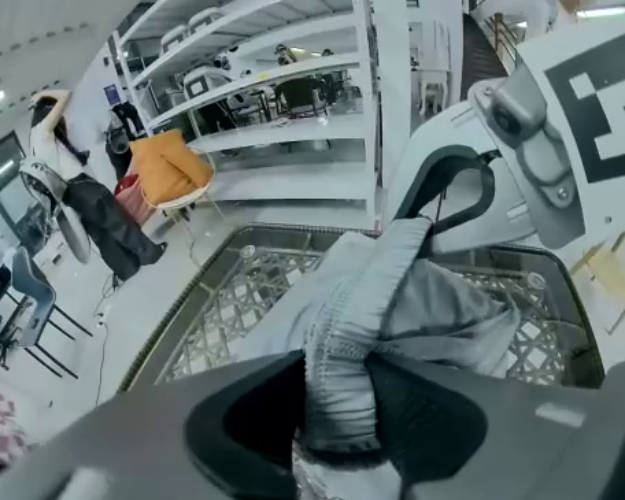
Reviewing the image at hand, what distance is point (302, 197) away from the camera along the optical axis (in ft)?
5.190

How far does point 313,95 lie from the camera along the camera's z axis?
1.652m

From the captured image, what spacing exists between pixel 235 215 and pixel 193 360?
1.805 m

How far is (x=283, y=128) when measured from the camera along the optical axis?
146.5 centimetres

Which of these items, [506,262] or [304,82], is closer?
[506,262]

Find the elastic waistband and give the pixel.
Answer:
(350, 315)

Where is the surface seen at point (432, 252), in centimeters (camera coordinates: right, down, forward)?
(8.7, 0.2, 13.5)

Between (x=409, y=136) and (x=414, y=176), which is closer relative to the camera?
(x=414, y=176)

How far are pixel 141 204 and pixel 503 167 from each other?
2.245 m

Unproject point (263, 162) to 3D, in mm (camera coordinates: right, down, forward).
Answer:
(-558, -992, 2223)

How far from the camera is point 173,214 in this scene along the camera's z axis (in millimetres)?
2197

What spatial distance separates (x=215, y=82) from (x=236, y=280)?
1.843 m

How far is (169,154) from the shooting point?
3.719 ft

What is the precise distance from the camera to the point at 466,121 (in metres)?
0.092

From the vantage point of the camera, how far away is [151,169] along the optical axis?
1.129 meters

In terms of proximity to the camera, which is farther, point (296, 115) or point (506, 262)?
point (296, 115)

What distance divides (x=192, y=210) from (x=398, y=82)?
235.5 cm

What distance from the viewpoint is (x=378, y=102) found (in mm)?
1317
